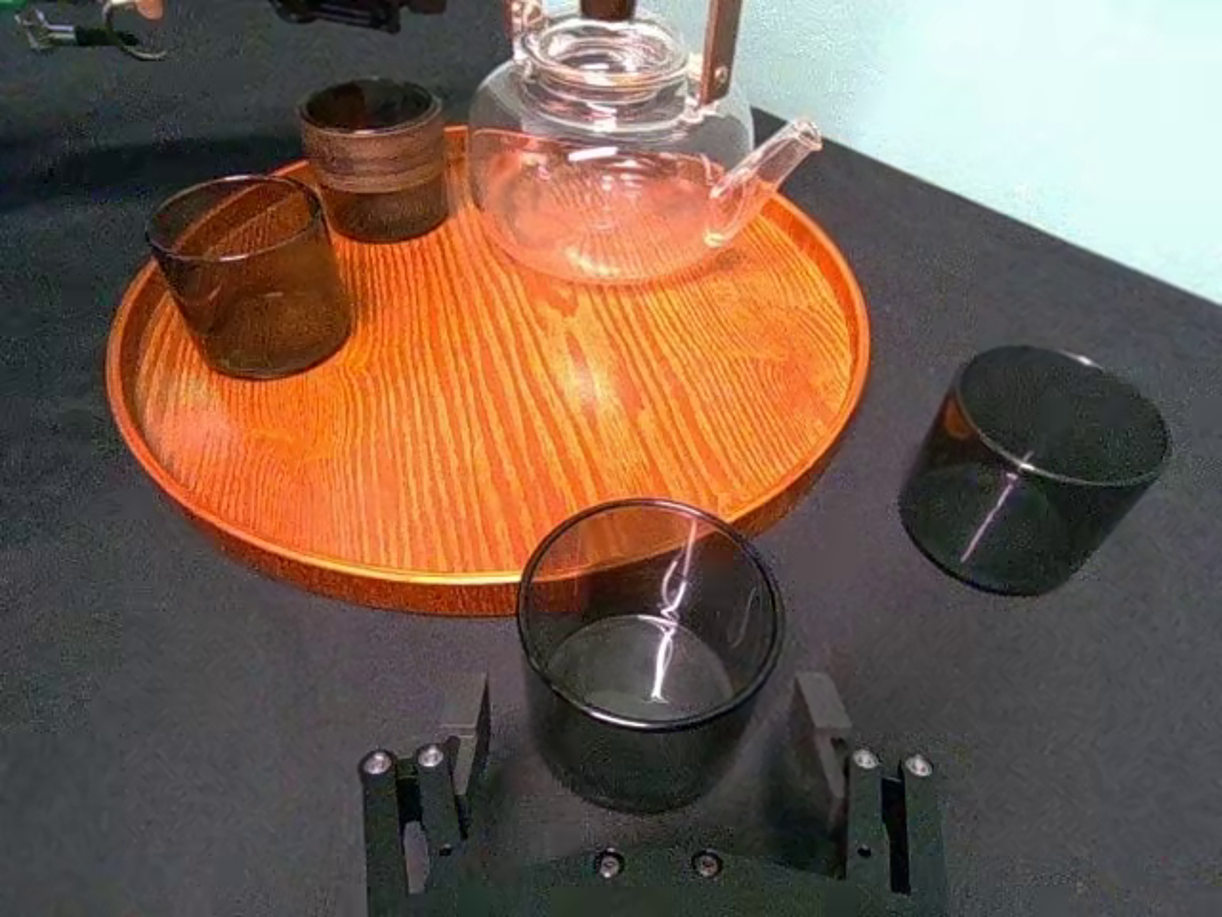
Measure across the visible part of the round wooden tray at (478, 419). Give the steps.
Physical size: about 31.2 cm
Opposite edges: (152, 479), (837, 252)
Apparent size = sqrt((837 - 152)^2 + (479 - 252)^2) = 722 px
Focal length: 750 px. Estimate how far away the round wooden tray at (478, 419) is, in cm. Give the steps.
Depth = focal length * physical size / apparent size = 750 * 31.2 / 722 = 32.4 cm
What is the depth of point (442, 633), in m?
0.241
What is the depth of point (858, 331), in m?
0.329
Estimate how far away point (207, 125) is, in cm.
49.1
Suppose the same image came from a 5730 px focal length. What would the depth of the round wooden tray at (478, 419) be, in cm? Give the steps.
Depth = focal length * physical size / apparent size = 5730 * 31.2 / 722 = 247.6 cm
